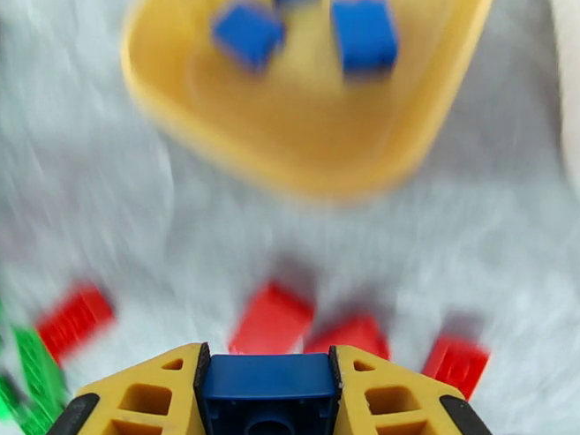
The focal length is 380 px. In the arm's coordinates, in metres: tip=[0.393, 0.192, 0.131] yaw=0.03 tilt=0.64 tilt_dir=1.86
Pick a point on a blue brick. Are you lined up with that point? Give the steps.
Blue brick: at (268, 388)
Going straight down, the gripper lands at: (274, 363)
Offset right in the picture ≈ 0.003 m
Offset up in the picture ≈ 0.003 m
Picture right, in the arm's axes = (cos(yaw), sin(yaw)) = (cos(0.03), sin(0.03)) = (1.000, 0.030)
Picture up, in the arm's axes = (-sin(yaw), cos(yaw)) = (-0.030, 1.000)
Move = offset right × picture right + offset up × picture up = 0.003 × (1.000, 0.030) + 0.003 × (-0.030, 1.000) = (0.003, 0.003) m
New position = tip + move = (0.393, 0.192) + (0.003, 0.003) = (0.396, 0.195) m
Length of the move = √(0.003² + 0.003²) = 0.004 m
Lined up (within 0.02 m)? 0.004 < 0.02, so yes
